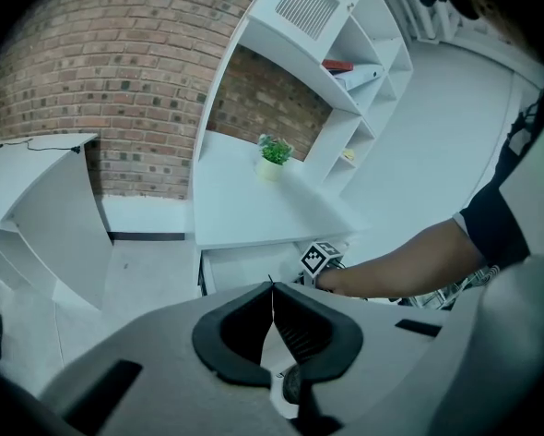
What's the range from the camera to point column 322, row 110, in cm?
It's roughly 78.0 cm from the lens.
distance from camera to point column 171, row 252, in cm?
Point column 171, row 252 sits about 88.8 cm away.
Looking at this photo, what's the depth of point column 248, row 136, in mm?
That's 737 mm.
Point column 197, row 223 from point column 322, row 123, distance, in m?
Best guess: 1.048 m.
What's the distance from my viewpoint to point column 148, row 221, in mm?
Roughly 772 mm.
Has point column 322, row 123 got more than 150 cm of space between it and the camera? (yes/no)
No
